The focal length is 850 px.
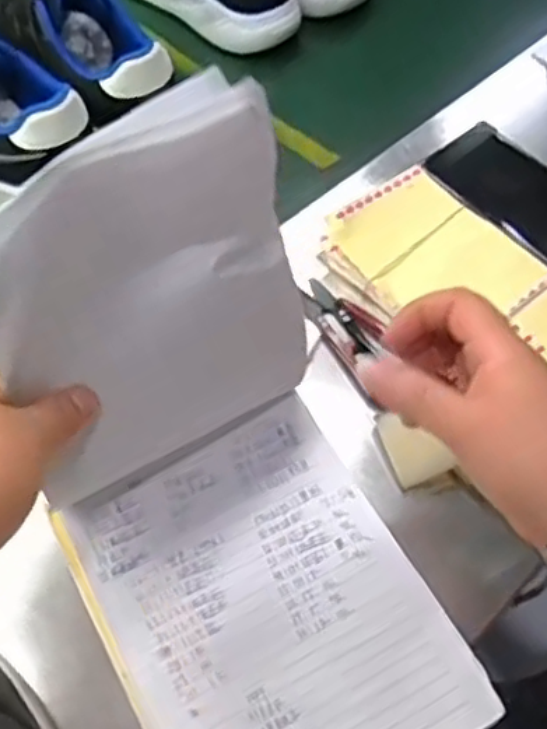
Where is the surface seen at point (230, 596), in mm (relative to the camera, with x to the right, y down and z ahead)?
(-22, 117, 423)

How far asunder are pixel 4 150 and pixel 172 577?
1.021 feet

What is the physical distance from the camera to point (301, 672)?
400 millimetres

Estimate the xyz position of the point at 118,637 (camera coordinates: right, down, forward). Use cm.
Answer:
(-7.5, 13.2, 40.7)

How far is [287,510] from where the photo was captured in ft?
1.48

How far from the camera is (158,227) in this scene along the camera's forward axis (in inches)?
13.33

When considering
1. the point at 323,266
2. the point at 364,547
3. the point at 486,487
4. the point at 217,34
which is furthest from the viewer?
the point at 217,34

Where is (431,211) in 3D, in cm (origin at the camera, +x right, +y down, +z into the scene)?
(10.7, -10.3, 57.3)

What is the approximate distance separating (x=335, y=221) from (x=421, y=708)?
29.5cm

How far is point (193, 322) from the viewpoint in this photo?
0.38 meters

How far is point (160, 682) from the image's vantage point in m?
0.40

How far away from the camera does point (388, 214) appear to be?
56.0 cm

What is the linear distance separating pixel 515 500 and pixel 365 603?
0.12 meters

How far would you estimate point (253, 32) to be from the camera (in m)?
0.69

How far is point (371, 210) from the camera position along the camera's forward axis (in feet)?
1.83

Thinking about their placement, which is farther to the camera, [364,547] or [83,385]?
[364,547]

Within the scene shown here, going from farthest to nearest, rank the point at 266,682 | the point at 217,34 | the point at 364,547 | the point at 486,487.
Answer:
the point at 217,34 > the point at 364,547 > the point at 266,682 > the point at 486,487

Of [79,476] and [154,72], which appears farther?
[154,72]

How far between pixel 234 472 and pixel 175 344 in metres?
0.11

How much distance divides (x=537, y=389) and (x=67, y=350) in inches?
7.46

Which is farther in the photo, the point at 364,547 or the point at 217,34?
the point at 217,34

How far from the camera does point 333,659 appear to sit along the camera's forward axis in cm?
40.5

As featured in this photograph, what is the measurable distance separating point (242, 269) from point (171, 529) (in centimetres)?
14.8
